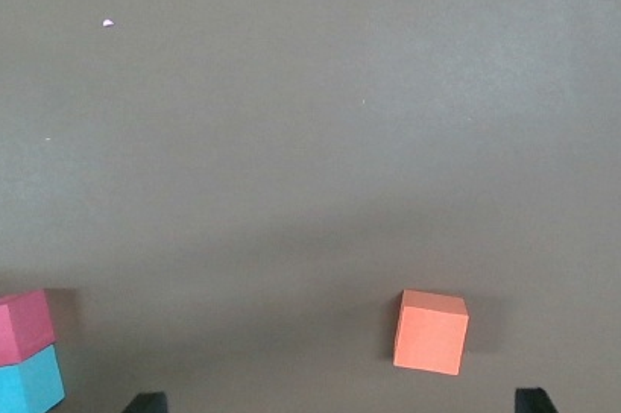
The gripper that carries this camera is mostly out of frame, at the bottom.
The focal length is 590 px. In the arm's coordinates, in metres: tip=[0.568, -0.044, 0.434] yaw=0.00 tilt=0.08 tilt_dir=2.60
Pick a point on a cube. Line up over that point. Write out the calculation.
Cube: pixel (431, 328)
Where the gripper would land: (398, 209)
Gap right in the image ≈ 0.033 m
Gap up in the image ≈ -0.106 m
Image right, in the arm's axes = (cos(yaw), sin(yaw)) = (cos(0.00), sin(0.00)) = (1.000, 0.000)
Image up, in the arm's axes = (-sin(yaw), cos(yaw)) = (0.000, 1.000)
Move = gap right × image right + gap up × image up = 0.033 × (1.000, 0.000) + (-0.106) × (0.000, 1.000) = (0.033, -0.106) m
Goal = tip + move = (0.568, -0.044) + (0.033, -0.106) = (0.601, -0.150) m
Length of the move = √(0.033² + (-0.106)²) = 0.111 m
Lined up before the move (within 0.02 m)? 0.111 ≥ 0.02, so no
